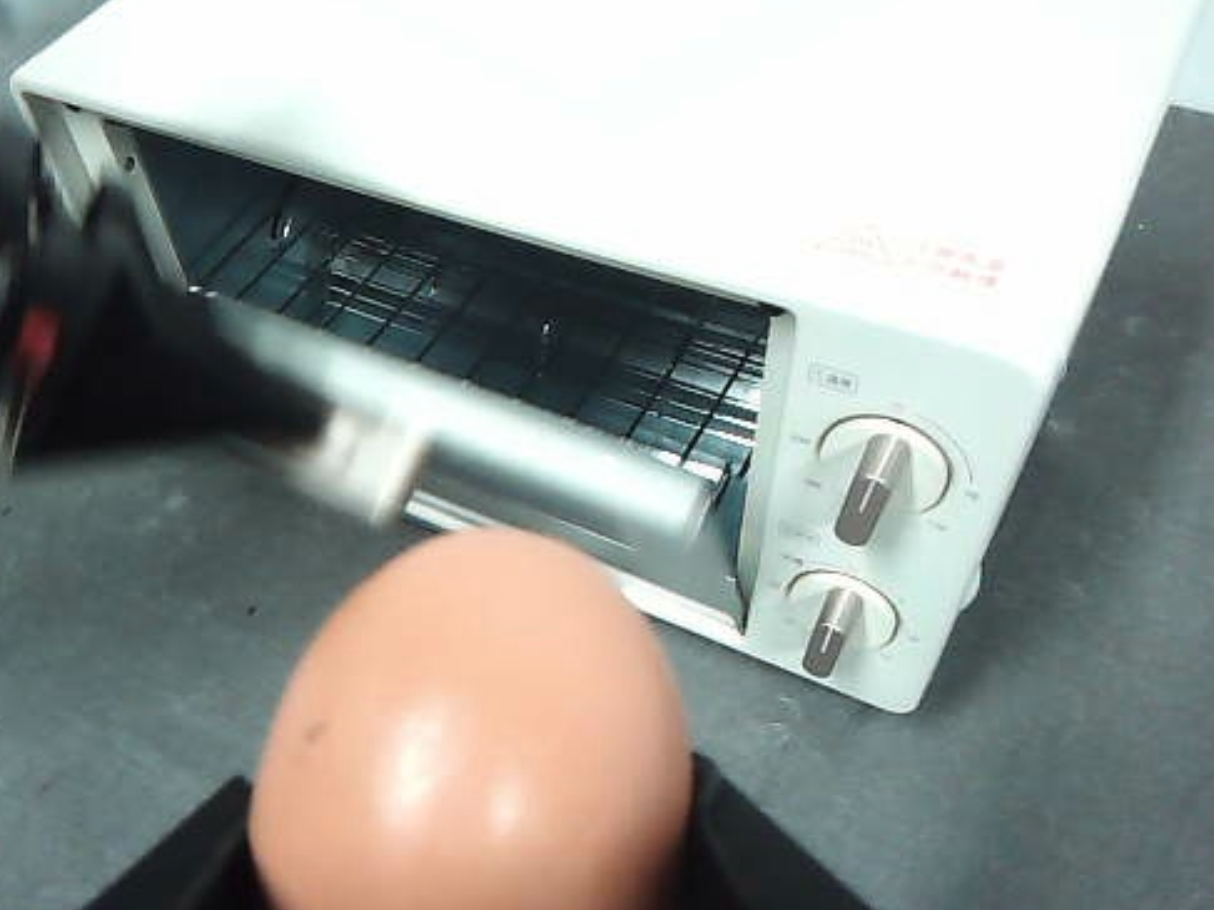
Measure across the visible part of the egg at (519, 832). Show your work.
True span: about 3.9 cm
Edge pixels: (258, 782), (674, 862)
Apparent span = sqrt((674 - 258)^2 + (862 - 782)^2) = 424 px
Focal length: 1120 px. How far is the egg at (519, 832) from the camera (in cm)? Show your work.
Distance = focal length * true span / apparent span = 1120 * 3.9 / 424 = 10.3 cm
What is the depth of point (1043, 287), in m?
0.285
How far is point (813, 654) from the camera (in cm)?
37.3
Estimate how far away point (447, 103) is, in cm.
36.5
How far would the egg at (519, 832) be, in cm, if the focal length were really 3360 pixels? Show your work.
Distance = focal length * true span / apparent span = 3360 * 3.9 / 424 = 30.9 cm
